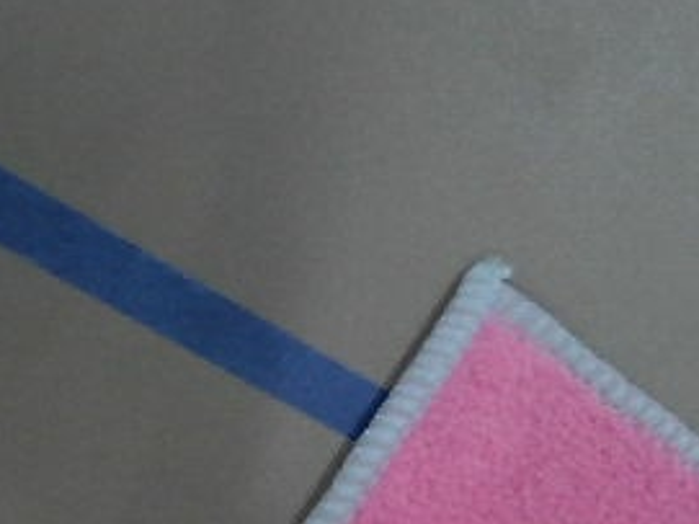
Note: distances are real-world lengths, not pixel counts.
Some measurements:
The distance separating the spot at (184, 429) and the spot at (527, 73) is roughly 8.6cm.
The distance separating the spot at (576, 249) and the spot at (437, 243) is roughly 2.8cm.
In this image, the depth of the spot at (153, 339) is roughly 19.0cm.
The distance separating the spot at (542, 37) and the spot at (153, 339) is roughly 8.7cm.
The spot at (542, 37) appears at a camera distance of 21.4cm.
